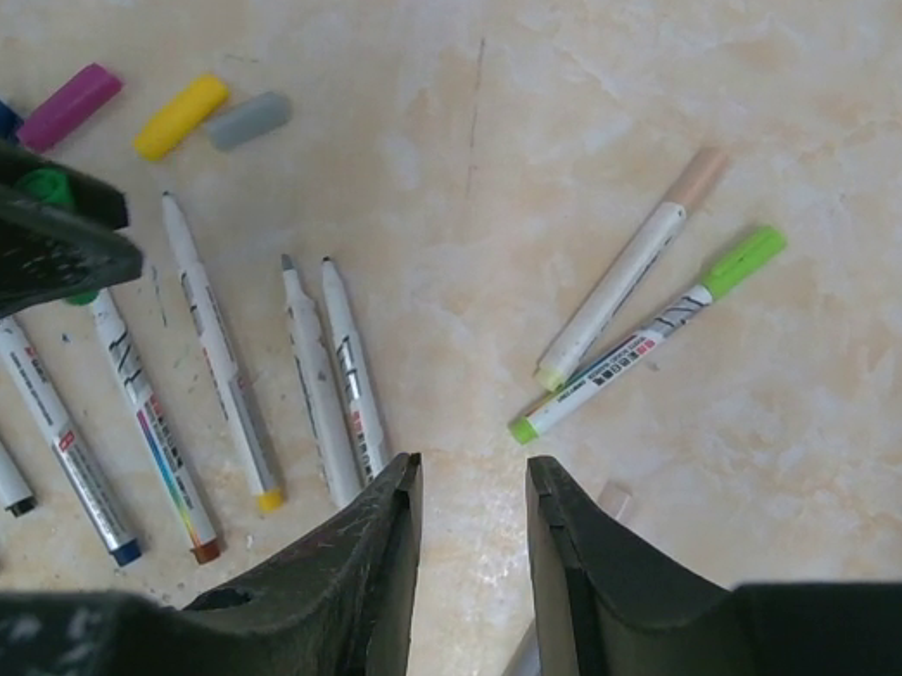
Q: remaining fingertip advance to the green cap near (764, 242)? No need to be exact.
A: Around 14 cm
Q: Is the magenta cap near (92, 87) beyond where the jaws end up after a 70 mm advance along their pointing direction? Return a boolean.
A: True
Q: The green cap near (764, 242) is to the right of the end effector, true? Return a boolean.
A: True
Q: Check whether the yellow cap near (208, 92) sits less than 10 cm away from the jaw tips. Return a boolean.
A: False
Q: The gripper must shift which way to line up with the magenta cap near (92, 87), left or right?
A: Left
